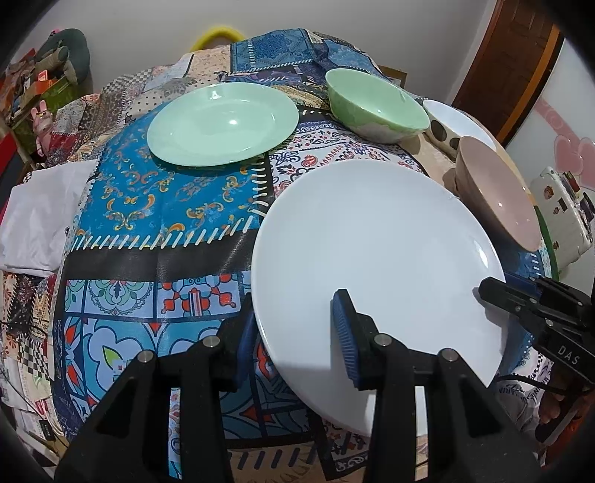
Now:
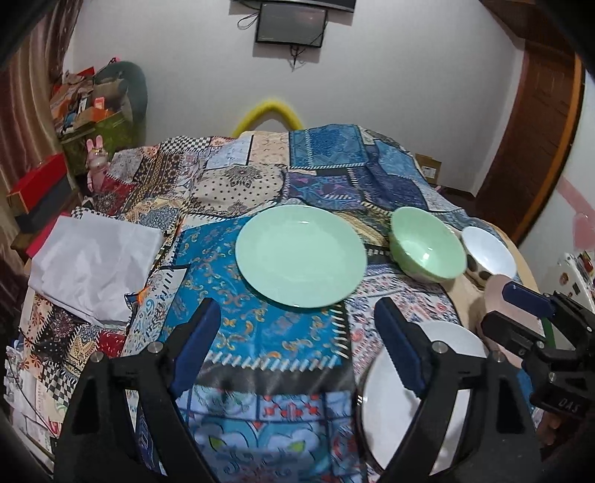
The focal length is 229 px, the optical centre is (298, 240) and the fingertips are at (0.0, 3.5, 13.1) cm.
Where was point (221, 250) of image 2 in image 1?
[134, 136]
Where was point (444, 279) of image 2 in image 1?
[401, 131]
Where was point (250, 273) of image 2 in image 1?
[158, 147]
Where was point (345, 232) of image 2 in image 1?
[274, 96]
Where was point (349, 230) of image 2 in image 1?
[278, 94]
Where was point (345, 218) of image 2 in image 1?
[276, 88]
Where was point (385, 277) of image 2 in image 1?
[323, 132]
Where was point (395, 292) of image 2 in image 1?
[336, 144]
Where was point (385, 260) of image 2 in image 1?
[323, 118]
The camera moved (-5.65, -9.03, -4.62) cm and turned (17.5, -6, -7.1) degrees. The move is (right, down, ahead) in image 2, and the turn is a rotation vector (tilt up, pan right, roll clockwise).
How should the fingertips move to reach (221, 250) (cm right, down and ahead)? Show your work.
Same point in image 1: (134, 136)
Lens distortion: too large to triangulate
Depth ≈ 29.6 cm
Right of the camera ≈ -10.5 cm
Down from the camera ≈ 1.4 cm
Offset = (right, down, depth) − fingertips = (-10.5, 1.4, 29.6) − (0.0, 3.5, 13.1) = (-10.5, -2.1, 16.5) cm
Between the fingers? no
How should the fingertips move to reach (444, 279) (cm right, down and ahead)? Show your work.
Same point in image 1: (401, 131)
Lens distortion: too large to triangulate
Depth ≈ 26.1 cm
Right of the camera ≈ 19.6 cm
Down from the camera ≈ 5.3 cm
Offset = (right, down, depth) − fingertips = (19.6, 5.3, 26.1) − (0.0, 3.5, 13.1) = (19.6, 1.8, 13.0) cm
Between the fingers? no
